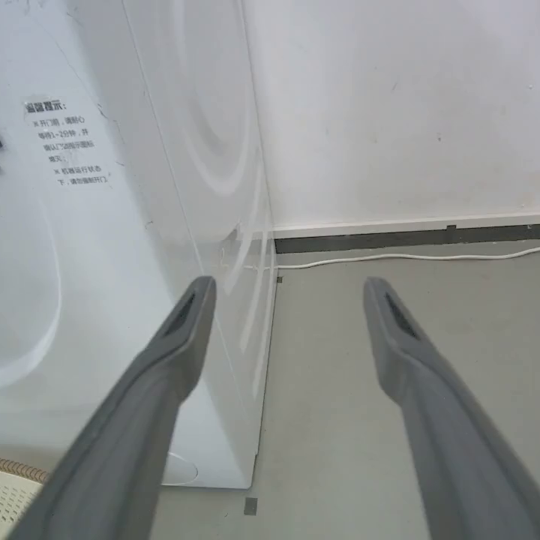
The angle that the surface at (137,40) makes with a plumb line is 3°.
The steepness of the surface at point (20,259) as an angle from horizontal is 87°.
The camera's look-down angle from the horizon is 39°.
